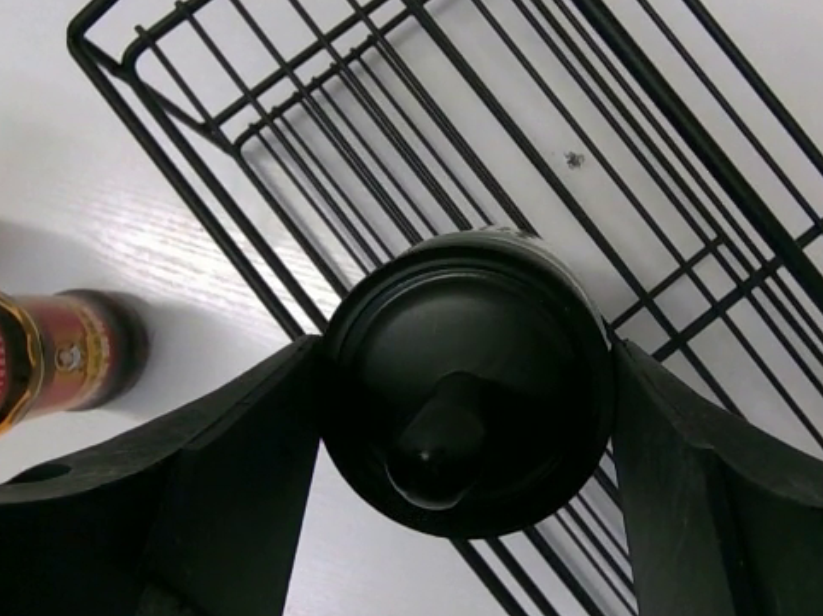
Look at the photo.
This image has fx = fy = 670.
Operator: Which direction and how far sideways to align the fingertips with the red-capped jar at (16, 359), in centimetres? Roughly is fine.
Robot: Left: 18cm.
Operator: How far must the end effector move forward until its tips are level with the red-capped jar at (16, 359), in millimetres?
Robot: 58mm.
